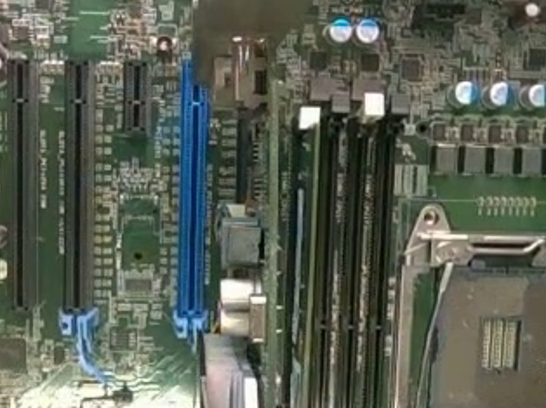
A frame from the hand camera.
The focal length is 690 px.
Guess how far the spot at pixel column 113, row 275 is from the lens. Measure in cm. The spot at pixel column 113, row 275 sits about 25 centimetres away.
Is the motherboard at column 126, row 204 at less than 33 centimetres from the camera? yes
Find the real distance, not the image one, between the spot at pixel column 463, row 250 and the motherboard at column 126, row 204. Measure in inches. 5 inches
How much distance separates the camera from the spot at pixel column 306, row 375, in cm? 25 centimetres, roughly.
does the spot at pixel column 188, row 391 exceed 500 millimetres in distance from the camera no
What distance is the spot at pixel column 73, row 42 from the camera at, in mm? Estimated at 240 millimetres.
